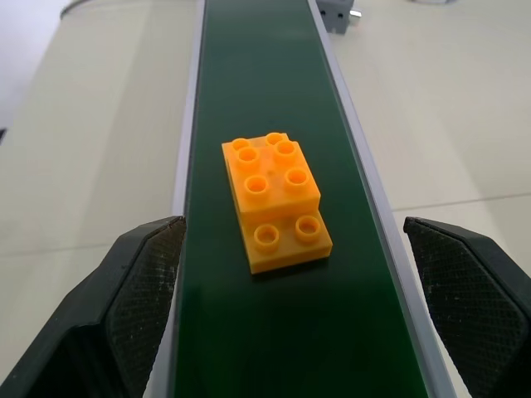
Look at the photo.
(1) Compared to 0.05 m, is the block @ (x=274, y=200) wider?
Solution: no
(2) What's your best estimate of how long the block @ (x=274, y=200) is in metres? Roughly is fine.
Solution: 0.05 m
